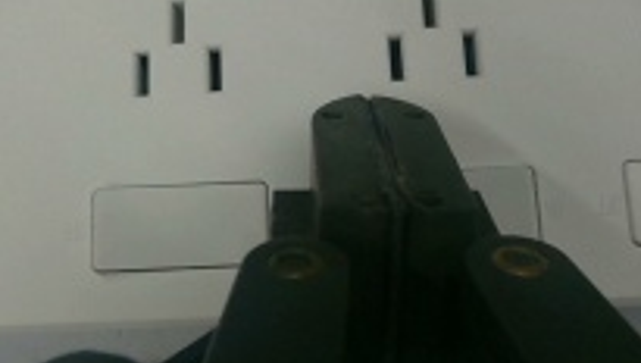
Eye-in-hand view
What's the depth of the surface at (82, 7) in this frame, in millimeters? 120 millimeters.
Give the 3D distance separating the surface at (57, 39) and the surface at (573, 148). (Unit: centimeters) It's about 9.2 centimeters.
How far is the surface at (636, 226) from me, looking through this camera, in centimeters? Estimated at 11.1 centimeters.
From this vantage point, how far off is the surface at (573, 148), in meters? Roughly 0.113 meters.
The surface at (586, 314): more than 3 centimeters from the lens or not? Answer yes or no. Yes.
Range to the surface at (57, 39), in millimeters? Maybe 120 millimeters.
